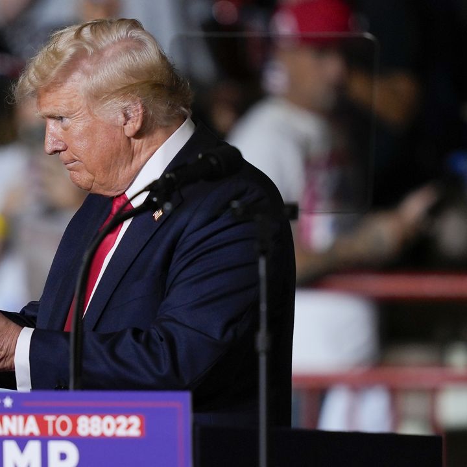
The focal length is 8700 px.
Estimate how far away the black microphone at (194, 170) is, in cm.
1568.3
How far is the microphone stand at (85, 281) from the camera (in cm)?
1571.0
